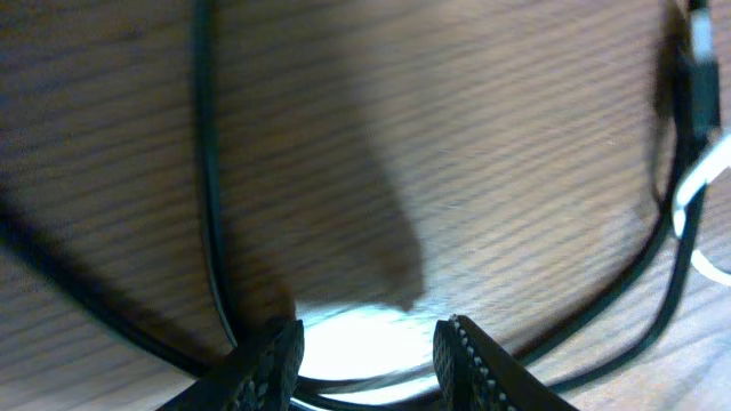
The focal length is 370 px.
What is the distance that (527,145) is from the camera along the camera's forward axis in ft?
0.35

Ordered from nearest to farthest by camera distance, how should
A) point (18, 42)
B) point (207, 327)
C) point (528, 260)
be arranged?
point (18, 42) < point (207, 327) < point (528, 260)

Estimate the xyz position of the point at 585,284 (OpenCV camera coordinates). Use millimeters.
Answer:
(74, 27, 125)

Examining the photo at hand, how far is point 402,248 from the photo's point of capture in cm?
10.1

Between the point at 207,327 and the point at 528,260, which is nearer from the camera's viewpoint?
the point at 207,327

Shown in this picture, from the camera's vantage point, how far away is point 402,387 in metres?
0.11

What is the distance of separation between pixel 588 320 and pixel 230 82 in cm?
13.6

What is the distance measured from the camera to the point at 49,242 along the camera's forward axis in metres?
0.08

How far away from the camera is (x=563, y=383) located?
133mm

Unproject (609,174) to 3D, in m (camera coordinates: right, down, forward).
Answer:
(0.077, -0.010, 0.117)

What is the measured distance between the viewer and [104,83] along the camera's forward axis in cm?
7.3

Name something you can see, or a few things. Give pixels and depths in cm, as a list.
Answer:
- dark plug (697, 80): 11.7 cm

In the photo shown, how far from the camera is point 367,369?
10.7 centimetres

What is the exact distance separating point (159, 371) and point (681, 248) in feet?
0.57

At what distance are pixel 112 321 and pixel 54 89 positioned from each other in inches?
1.98

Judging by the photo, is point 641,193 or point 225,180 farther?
point 641,193

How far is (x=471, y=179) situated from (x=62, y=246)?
0.321ft

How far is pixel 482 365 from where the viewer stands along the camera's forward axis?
0.227ft
